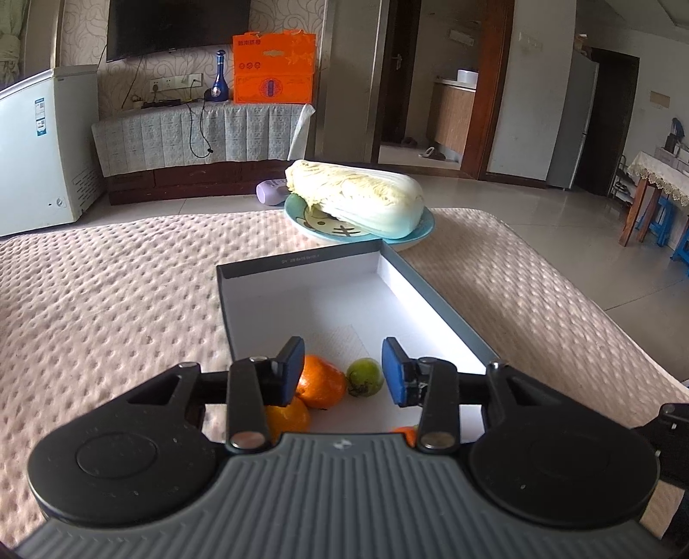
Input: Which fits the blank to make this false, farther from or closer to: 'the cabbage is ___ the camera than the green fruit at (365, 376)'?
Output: closer to
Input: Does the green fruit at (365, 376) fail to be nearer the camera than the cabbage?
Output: no
